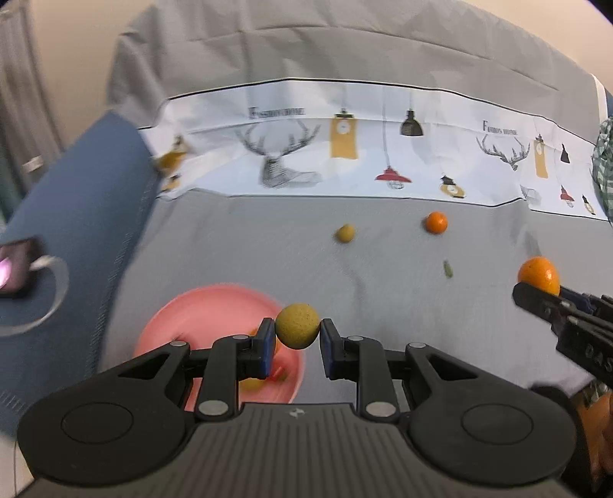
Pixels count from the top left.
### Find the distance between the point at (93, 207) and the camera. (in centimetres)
32.2 cm

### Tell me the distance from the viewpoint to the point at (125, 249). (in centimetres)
39.1 cm

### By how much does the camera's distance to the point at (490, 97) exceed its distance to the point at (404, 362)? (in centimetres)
45.2 cm

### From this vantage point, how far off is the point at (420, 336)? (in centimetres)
33.6 cm

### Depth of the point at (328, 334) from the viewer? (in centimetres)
12.1 cm

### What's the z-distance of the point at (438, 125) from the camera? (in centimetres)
57.5 cm

